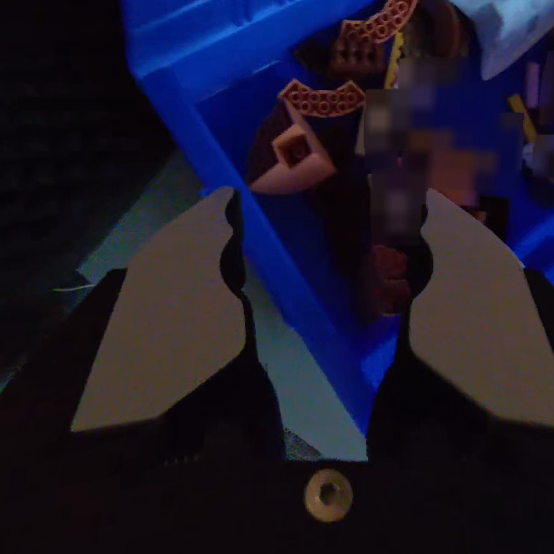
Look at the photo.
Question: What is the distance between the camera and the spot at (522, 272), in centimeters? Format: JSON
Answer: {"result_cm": 8.3}

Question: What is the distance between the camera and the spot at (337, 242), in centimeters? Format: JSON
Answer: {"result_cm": 23.2}

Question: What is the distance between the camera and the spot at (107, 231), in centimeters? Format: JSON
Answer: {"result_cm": 23.8}

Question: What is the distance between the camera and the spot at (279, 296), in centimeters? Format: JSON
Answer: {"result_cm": 19.3}

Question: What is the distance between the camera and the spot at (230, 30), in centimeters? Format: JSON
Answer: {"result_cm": 17.8}

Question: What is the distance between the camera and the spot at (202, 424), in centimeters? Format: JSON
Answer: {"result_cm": 7.3}

